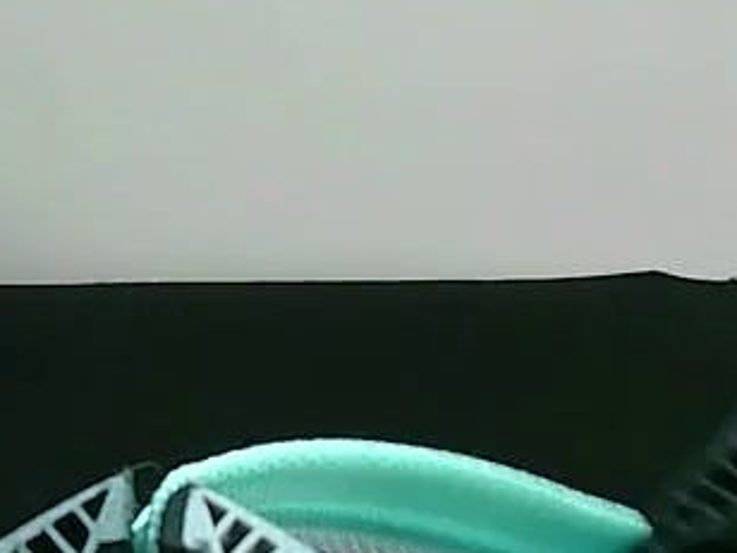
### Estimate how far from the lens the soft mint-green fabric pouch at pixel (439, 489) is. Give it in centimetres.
18.0 centimetres

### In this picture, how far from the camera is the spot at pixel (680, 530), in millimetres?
181 millimetres

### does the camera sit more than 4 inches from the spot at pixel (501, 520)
yes

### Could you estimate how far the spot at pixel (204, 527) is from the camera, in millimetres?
131 millimetres

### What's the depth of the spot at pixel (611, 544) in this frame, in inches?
7.3 inches

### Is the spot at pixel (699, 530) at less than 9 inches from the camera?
yes

